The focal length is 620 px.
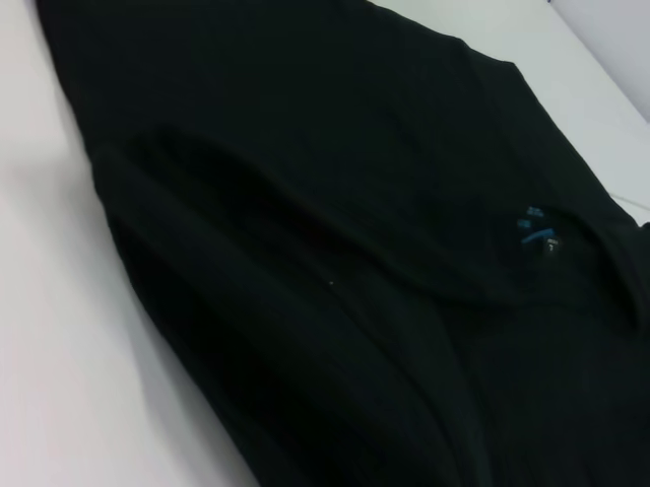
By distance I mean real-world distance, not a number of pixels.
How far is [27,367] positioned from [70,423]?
0.066 feet

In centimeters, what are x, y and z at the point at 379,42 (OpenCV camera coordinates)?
(4.9, -16.4, 49.5)

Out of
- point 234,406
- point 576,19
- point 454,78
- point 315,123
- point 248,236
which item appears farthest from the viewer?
point 576,19

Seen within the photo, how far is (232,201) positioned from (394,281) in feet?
0.28

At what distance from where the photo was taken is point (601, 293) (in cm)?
42.0

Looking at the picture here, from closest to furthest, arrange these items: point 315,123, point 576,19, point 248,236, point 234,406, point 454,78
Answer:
point 234,406
point 248,236
point 315,123
point 454,78
point 576,19

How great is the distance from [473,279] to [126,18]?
0.22 metres

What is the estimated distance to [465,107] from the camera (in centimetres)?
51.4

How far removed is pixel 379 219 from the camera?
0.33 metres

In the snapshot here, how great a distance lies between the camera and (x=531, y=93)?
0.64 meters

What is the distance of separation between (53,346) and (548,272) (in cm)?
31.0

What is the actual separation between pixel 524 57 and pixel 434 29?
0.19 meters

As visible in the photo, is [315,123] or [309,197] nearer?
[309,197]

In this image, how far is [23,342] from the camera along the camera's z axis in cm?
17.9

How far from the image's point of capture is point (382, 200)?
0.34 meters

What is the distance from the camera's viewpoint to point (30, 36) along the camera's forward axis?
10.39 inches

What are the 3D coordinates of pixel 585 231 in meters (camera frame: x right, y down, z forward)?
(0.195, -0.011, 0.454)

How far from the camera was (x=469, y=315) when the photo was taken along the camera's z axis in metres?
0.32

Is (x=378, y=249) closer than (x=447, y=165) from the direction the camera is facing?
Yes

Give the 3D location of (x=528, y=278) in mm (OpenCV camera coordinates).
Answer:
(128, 19, 377)

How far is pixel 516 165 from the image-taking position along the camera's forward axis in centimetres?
49.5

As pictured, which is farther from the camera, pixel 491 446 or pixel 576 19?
pixel 576 19

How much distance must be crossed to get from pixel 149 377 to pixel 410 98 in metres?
0.33
